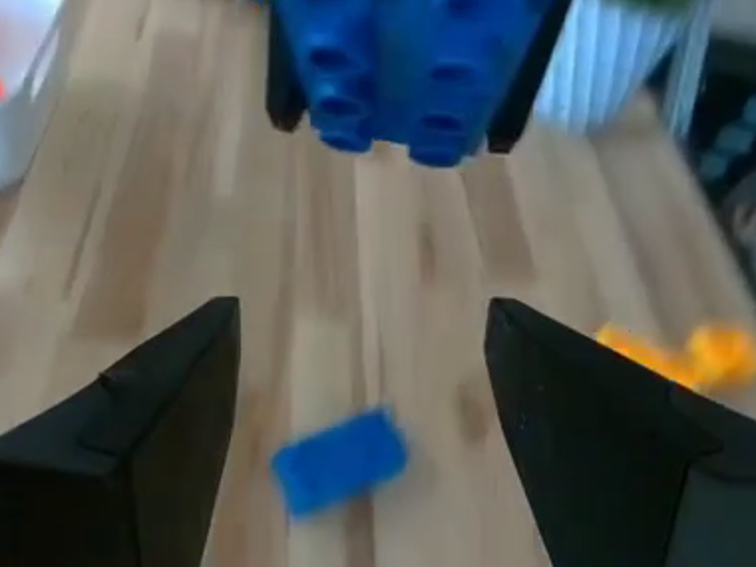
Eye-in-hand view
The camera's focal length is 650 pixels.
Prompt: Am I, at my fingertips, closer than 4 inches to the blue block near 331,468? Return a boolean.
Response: false

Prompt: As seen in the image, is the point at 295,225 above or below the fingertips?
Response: above

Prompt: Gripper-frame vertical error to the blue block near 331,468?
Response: 6.6 inches down

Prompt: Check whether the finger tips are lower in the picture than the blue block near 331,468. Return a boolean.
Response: false

